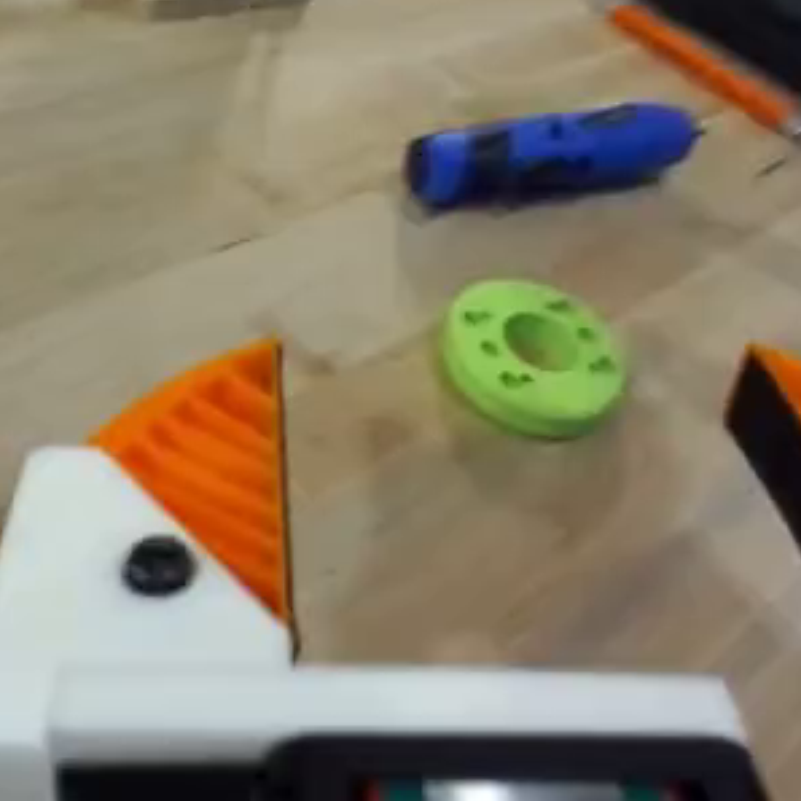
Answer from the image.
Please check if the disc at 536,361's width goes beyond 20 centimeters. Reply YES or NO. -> NO.
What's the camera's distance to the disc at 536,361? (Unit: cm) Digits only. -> 48.9
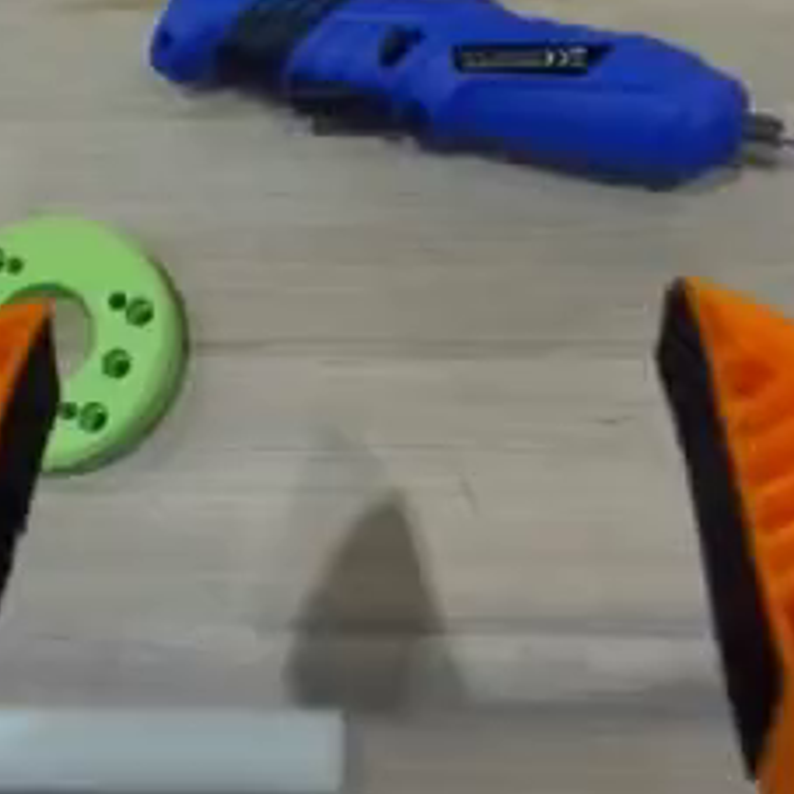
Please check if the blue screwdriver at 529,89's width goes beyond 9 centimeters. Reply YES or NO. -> NO.
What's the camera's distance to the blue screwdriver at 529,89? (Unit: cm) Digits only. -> 41.6
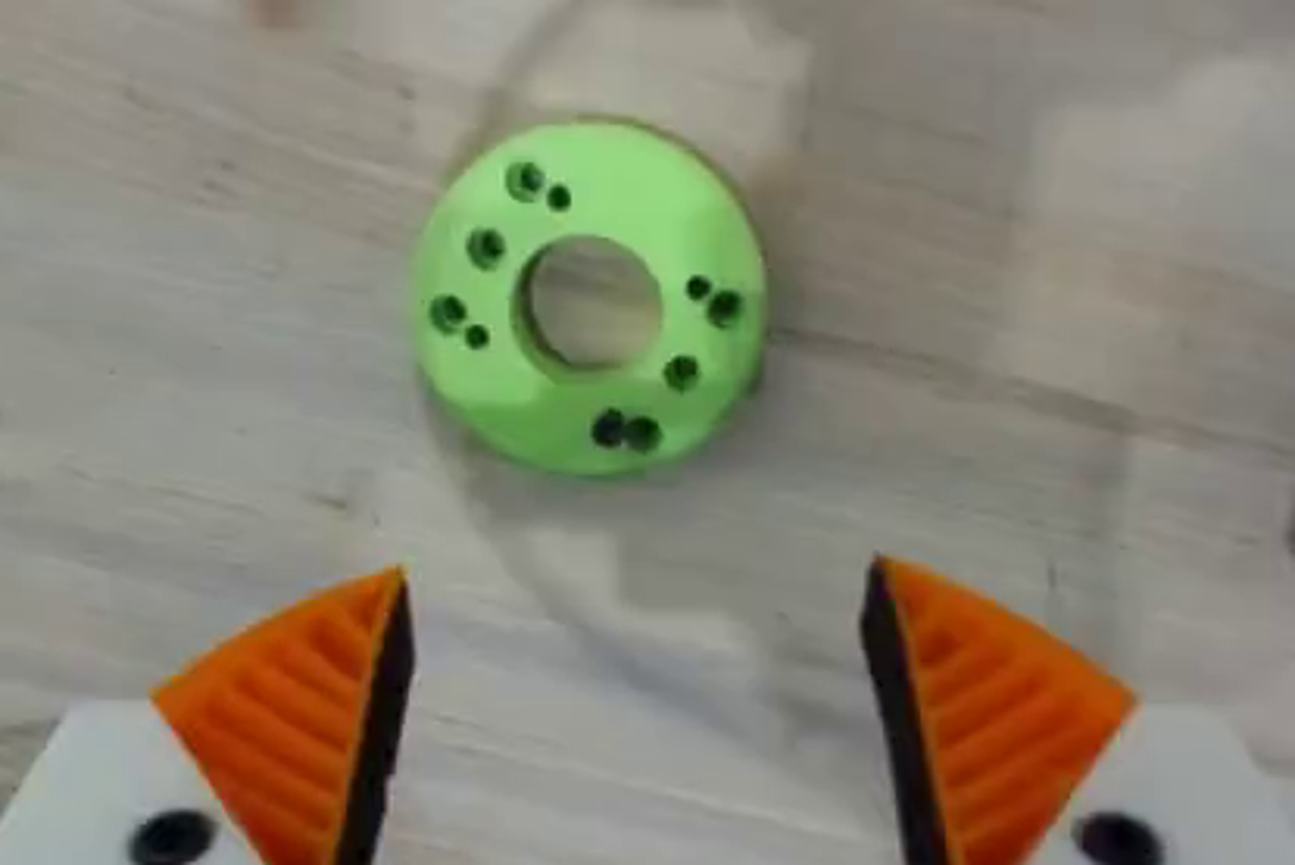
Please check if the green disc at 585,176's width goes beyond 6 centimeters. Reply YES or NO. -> YES.
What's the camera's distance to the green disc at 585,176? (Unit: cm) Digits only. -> 26.9
